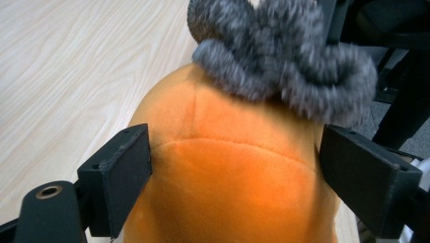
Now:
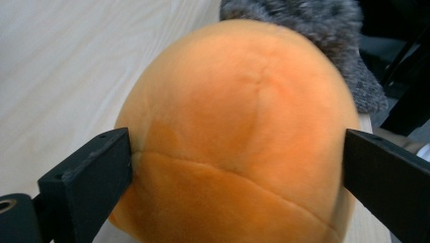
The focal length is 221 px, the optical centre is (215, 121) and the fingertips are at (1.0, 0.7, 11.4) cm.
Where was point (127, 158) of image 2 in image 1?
[81, 234]
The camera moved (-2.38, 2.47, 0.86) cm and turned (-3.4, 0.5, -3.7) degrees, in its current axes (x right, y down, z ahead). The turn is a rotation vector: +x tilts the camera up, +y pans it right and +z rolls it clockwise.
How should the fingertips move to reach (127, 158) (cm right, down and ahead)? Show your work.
Same point in image 1: (81, 234)
Lens distortion: small
With the camera's turn undone = (81, 234) rotated by (3.4, -0.5, 3.7) degrees = (76, 210)
Shift in y = 210 - 158 = 52 px
Pixels from centre = 210 - 121 = 89 px
Depth = (focal length * move down - pixels from centre * move ahead) / shift = (221 * 2.47 - 89 * 0.86) / 52 = (545.87 - 76.54) / 52 = 469.33 / 52 = 9.0 cm
Right of the camera = (x - centre x) * depth / focal length = (127 - 215) * 9.0 / 221 = -3.6 cm
Down from the camera = (y - centre y) * depth / focal length = (158 - 121) * 9.0 / 221 = 1.5 cm
From the fingertips = (right, down, depth) - fingertips = (-3.6, 1.5, 9.0) - (1.0, 0.7, 11.4) = (-4.6, 0.8, -2.4) cm
Would the fingertips close on that exact spot? maybe
